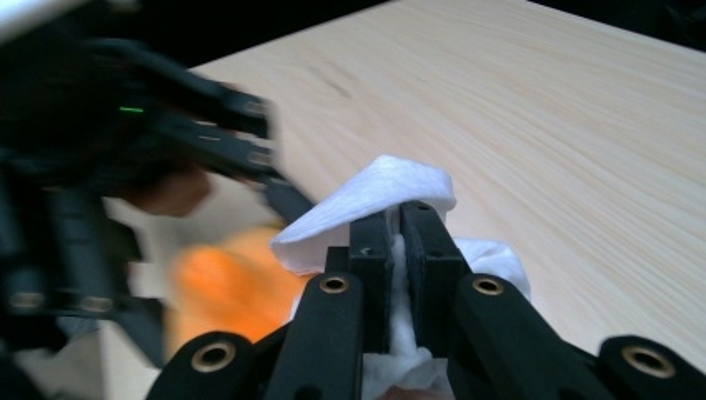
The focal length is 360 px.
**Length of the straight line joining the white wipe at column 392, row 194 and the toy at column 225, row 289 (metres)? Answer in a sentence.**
A straight line from the white wipe at column 392, row 194 to the toy at column 225, row 289 would be 0.055 m long.

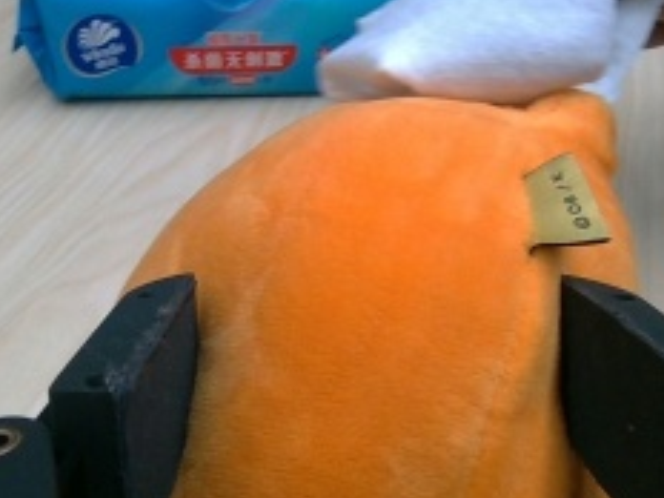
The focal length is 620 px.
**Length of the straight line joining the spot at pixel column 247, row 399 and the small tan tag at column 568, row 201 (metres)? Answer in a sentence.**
A straight line from the spot at pixel column 247, row 399 to the small tan tag at column 568, row 201 would be 0.053 m long.

